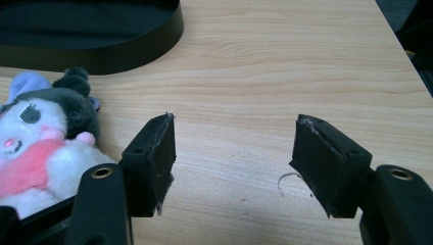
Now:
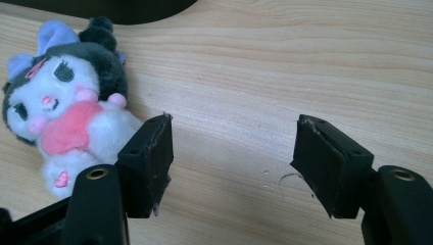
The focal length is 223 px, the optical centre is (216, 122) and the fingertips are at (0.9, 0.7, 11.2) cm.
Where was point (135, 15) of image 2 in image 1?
[110, 65]
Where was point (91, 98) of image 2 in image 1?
[56, 137]
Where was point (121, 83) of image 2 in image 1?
[90, 123]
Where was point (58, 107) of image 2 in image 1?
[21, 149]
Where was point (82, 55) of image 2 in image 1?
[51, 98]
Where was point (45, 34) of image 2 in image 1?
[18, 83]
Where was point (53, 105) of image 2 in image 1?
[16, 147]
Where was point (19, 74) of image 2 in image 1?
out of view
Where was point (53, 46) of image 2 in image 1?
[23, 92]
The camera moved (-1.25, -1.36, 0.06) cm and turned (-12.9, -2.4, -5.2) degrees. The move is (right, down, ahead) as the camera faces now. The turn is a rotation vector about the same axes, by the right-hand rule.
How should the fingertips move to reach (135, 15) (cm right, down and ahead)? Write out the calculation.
In image 1: (110, 65)
Lens distortion: small
With the camera's turn undone = (110, 65) rotated by (12.9, 2.4, 5.2) degrees = (120, -1)
Disparity in y = -1 - 15 = -16 px
Pixels from centre = -1 - 122 = -123 px
Depth = (focal length * move down - pixels from centre * move ahead) / disparity = (223 * (-1.36) - (-123) * 0.06) / (-16) = (-303.28 - (-7.38)) / (-16) = -295.9 / (-16) = 18.5 cm
Right of the camera = (x - centre x) * depth / focal length = (135 - 216) * 18.5 / 223 = -6.7 cm
Down from the camera = (y - centre y) * depth / focal length = (15 - 122) * 18.5 / 223 = -8.9 cm
From the fingertips = (right, down, depth) - fingertips = (-6.7, -8.9, 18.5) - (0.9, 0.7, 11.2) = (-7.6, -9.6, 7.3) cm
Would closing now pinch that exact spot? no
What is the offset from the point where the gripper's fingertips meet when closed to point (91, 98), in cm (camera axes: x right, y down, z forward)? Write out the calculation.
In image 1: (56, 137)
Lens distortion: small
With the camera's turn undone = (56, 137) rotated by (12.9, 2.4, 5.2) degrees = (69, 73)
Disparity in y = 73 - 98 = -25 px
Pixels from centre = 73 - 122 = -49 px
Depth = (focal length * move down - pixels from centre * move ahead) / disparity = (223 * (-1.36) - (-49) * 0.06) / (-25) = (-303.28 - (-2.94)) / (-25) = -300.34 / (-25) = 12.0 cm
Right of the camera = (x - centre x) * depth / focal length = (91 - 216) * 12.0 / 223 = -6.7 cm
Down from the camera = (y - centre y) * depth / focal length = (98 - 122) * 12.0 / 223 = -1.3 cm
From the fingertips = (right, down, depth) - fingertips = (-6.7, -1.3, 12.0) - (0.9, 0.7, 11.2) = (-7.6, -2.0, 0.8) cm
Would closing now pinch that exact spot? no
